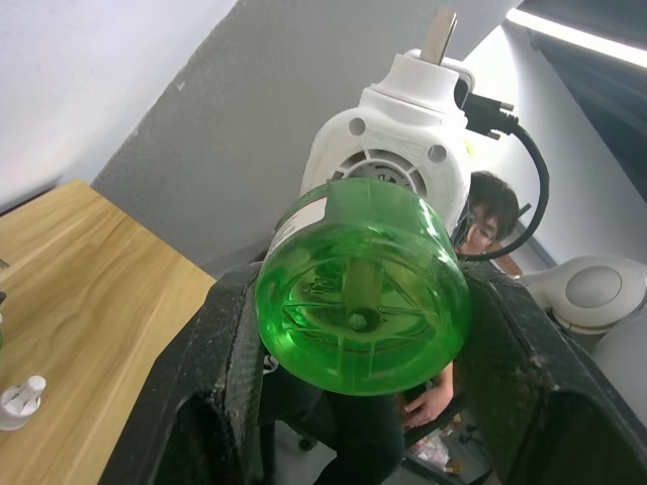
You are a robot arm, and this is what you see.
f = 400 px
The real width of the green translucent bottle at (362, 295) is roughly 4.1 centimeters.
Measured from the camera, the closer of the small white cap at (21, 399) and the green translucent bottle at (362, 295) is the green translucent bottle.
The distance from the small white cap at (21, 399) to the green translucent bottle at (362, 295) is 31.5 centimeters.
